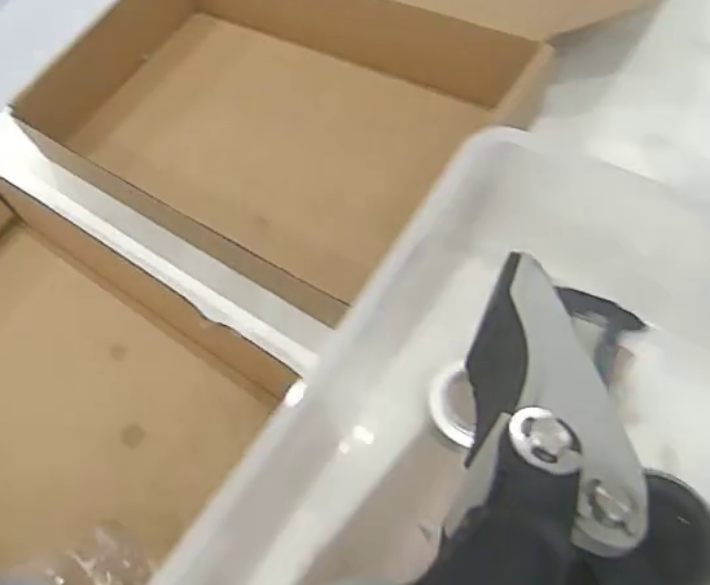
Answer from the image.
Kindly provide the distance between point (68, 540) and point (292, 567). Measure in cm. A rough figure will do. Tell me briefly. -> roughly 13 cm
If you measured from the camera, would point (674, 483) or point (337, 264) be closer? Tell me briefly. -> Closer: point (674, 483)
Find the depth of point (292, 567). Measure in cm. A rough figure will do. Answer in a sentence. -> Its depth is about 34 cm.
